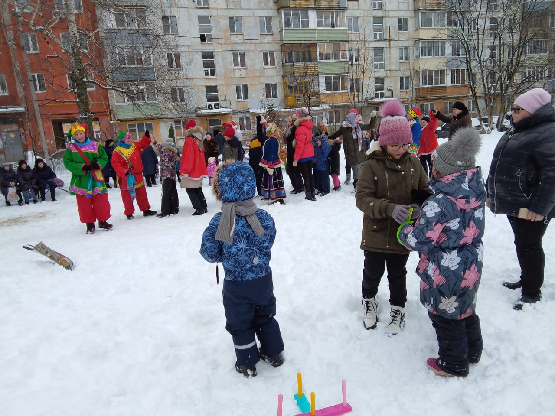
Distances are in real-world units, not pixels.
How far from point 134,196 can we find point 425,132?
6.98 metres

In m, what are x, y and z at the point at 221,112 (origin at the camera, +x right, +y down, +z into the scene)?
(-4.79, -8.19, 30.92)

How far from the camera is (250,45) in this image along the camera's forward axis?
3180cm

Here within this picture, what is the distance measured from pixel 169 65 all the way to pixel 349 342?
29.4 meters

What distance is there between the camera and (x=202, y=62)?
102 ft

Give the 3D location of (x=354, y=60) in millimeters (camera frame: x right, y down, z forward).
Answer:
(7407, -14172, 34406)

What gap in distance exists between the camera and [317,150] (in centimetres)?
885

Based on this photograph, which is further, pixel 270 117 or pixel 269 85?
pixel 269 85

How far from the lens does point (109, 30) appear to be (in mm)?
14508

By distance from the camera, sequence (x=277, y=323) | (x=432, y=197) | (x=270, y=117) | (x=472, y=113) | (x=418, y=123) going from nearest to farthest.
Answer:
(x=432, y=197) < (x=277, y=323) < (x=418, y=123) < (x=270, y=117) < (x=472, y=113)

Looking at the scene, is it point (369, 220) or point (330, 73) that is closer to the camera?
point (369, 220)

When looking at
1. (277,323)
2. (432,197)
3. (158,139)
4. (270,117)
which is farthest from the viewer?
(158,139)

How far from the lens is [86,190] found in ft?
22.9

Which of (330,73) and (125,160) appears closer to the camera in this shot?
(125,160)

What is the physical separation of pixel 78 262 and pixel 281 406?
4.05 m

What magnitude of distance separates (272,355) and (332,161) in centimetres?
729

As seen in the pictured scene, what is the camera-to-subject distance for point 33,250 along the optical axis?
5.11 meters

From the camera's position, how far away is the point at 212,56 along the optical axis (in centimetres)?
3136

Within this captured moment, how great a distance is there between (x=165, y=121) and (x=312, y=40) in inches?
587

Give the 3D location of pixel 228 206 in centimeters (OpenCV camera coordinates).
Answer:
(-36, -1, 266)

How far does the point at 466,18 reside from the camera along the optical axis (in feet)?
67.1

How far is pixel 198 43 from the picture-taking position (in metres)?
30.5

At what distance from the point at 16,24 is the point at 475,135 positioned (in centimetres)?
1963
